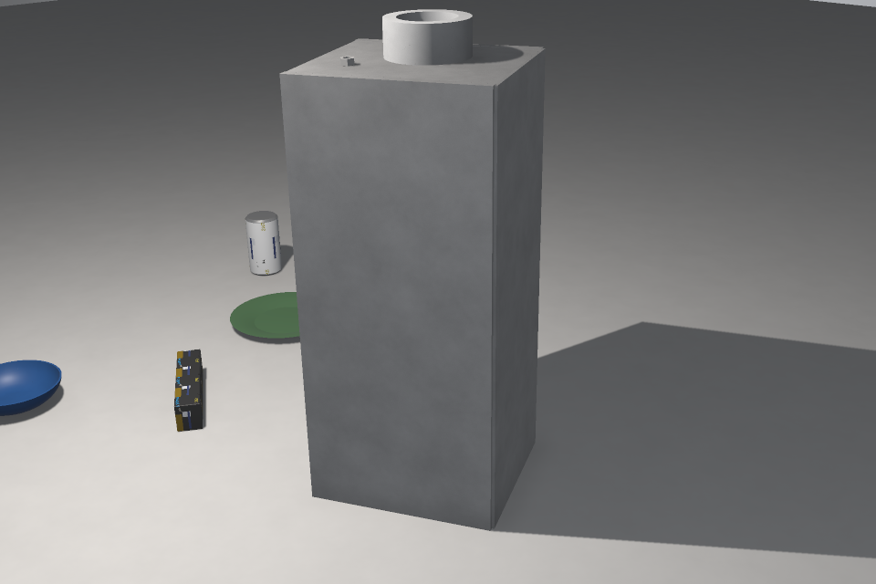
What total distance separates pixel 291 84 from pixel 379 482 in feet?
1.741

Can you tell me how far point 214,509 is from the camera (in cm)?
139.3

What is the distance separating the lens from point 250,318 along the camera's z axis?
6.347ft

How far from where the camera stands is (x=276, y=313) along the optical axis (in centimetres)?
195.9

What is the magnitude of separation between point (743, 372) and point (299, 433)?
739mm

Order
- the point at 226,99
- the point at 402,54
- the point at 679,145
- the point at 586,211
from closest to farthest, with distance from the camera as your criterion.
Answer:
the point at 402,54 → the point at 586,211 → the point at 679,145 → the point at 226,99

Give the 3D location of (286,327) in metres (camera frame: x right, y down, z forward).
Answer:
(-0.278, 0.065, 1.903)

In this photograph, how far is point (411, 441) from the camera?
132.6cm

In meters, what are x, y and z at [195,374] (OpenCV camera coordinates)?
(-0.387, 0.132, 1.652)

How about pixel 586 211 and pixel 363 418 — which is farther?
pixel 586 211

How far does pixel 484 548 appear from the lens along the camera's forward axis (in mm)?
1307

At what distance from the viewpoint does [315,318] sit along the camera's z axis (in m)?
1.300

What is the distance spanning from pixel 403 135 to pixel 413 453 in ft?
1.378

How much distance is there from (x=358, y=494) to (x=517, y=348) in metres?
0.292

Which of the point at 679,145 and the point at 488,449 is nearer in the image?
the point at 488,449

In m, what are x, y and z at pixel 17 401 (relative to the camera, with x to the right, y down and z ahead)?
(-0.675, 0.177, 1.663)

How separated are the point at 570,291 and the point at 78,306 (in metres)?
0.964

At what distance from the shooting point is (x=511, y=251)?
4.127 feet

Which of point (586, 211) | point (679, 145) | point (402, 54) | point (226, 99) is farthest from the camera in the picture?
point (226, 99)

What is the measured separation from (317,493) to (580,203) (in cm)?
132.1

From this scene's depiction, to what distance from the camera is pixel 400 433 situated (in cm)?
132.7

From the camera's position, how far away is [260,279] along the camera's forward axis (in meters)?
2.122
